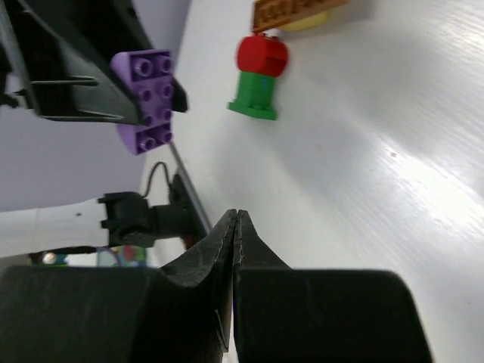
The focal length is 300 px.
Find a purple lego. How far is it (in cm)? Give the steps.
Position in the image: (144, 69)
Endpoints: (139, 51), (150, 149)
Size in the image = √((150 - 139)² + (149 - 51)²) = 99 px
Actual size ≈ 5.9 cm
Distance = focal length · actual size / size in the image = 300 · 5.9 / 99 = 17.9 cm
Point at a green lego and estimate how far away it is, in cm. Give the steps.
Position in the image: (252, 102)
Endpoints: (251, 116), (261, 74)
Size in the image = √((261 - 251)² + (116 - 74)²) = 43 px
Actual size ≈ 4.9 cm
Distance = focal length · actual size / size in the image = 300 · 4.9 / 43 = 34.2 cm
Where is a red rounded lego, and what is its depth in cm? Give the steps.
Position in the image: (262, 54)
Endpoints: (259, 73), (266, 36)
Size in the image = √((266 - 259)² + (73 - 36)²) = 38 px
Actual size ≈ 3.8 cm
Distance = focal length · actual size / size in the image = 300 · 3.8 / 38 = 30.0 cm
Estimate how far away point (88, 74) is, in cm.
17.2
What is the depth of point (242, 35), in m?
0.41
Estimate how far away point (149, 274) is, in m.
0.04
